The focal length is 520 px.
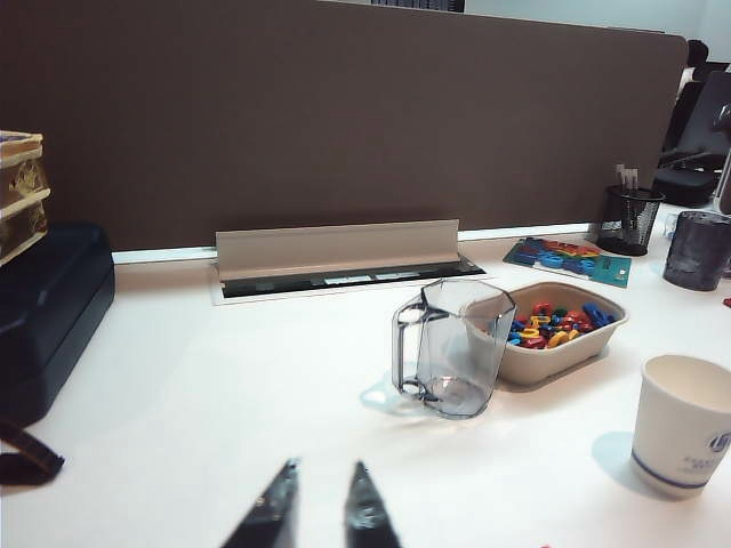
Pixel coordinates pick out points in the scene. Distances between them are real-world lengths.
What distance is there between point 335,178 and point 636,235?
0.51 metres

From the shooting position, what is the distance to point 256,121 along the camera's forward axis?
0.68m

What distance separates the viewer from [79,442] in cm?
39.6

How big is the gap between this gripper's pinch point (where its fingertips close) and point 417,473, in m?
0.31

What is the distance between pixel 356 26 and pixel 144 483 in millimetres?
576

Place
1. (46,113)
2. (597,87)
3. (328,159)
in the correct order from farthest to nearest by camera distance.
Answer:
(597,87), (328,159), (46,113)

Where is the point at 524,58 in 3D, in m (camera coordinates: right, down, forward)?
(0.221, -0.321, 0.772)

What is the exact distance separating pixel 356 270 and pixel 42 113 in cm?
42.3

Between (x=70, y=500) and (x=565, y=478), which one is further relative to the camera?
(x=565, y=478)

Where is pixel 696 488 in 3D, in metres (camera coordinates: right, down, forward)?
(0.232, 0.154, 0.375)

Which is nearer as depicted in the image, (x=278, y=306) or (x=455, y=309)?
(x=455, y=309)

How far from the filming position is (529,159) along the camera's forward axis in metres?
0.85

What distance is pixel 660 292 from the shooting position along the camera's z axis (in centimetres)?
72.7

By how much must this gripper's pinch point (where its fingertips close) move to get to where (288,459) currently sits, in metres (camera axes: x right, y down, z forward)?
(-0.056, 0.101, 0.297)

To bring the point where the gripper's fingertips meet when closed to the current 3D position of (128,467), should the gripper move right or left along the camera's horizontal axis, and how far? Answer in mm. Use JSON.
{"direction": "left", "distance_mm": 168}

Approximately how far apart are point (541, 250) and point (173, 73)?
0.58 metres

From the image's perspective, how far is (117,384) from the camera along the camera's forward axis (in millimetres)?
463

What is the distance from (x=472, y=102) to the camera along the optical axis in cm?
77.1

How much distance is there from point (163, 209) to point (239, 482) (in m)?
0.44

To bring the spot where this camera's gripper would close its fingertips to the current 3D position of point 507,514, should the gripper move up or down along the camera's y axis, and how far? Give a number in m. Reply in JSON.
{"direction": "down", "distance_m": 0.126}

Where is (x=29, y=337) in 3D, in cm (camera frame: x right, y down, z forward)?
(-25.8, 4.6, 38.9)

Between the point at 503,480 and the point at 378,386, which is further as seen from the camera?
the point at 378,386

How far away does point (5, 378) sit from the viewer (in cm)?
38.0

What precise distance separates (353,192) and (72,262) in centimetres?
39.1

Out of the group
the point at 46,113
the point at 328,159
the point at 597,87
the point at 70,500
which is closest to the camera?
the point at 70,500

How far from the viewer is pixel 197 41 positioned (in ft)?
2.03

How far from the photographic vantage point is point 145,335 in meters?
0.54
